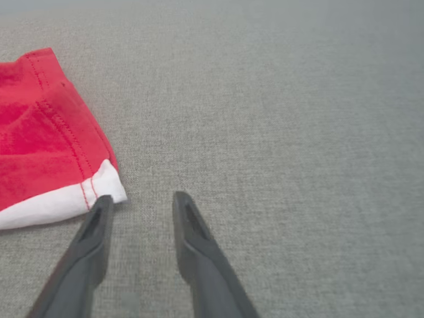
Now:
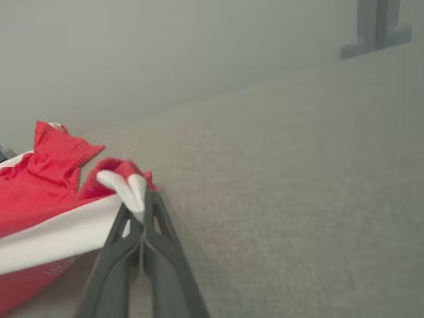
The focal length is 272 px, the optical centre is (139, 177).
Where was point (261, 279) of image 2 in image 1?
[116, 60]
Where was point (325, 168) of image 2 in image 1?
[176, 15]
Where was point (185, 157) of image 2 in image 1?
[82, 14]
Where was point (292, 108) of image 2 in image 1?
out of view
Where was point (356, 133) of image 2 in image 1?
[202, 2]
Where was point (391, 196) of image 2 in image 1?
[208, 24]
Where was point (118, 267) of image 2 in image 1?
on the gripper
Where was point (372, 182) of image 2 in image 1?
[201, 20]
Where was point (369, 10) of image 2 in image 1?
out of view
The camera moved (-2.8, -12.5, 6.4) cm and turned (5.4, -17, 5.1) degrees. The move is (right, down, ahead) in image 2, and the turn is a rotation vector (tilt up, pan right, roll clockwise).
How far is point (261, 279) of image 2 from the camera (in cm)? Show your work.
Same point in image 1: (116, 60)
Lens distortion: small
Corrected for the turn = (116, 60) rotated by (-5.4, 17, -5.1) degrees = (188, 87)
Shift in y = 87 - 279 = -192 px
Pixels from centre = 87 - 177 = -90 px
Depth = (focal length * move down - pixels from centre * move ahead) / shift = (272 * (-12.5) - (-90) * 6.4) / (-192) = (-3400 - (-576)) / (-192) = -2824 / (-192) = 14.7 cm
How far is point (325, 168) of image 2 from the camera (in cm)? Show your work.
Same point in image 1: (176, 15)
Lens distortion: small
Corrected for the turn = (176, 15) rotated by (-5.4, 17, -5.1) degrees = (245, 31)
Shift in y = 31 - 168 = -137 px
Pixels from centre = 31 - 177 = -146 px
Depth = (focal length * move down - pixels from centre * move ahead) / shift = (272 * (-12.5) - (-146) * 6.4) / (-137) = (-3400 - (-934.4)) / (-137) = -2465.6 / (-137) = 18.0 cm
